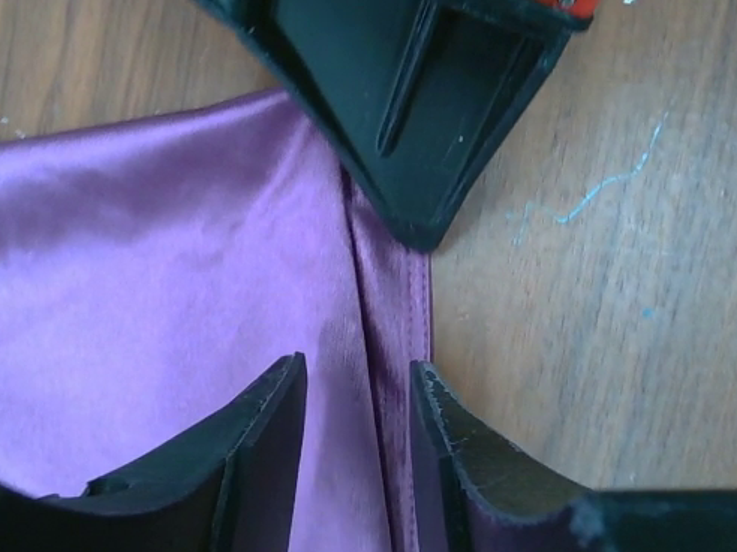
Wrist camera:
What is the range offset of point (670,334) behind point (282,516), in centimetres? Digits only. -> 5.1
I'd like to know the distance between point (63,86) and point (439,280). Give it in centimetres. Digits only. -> 14.3
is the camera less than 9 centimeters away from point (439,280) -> no
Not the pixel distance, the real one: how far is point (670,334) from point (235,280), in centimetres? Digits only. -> 12.9
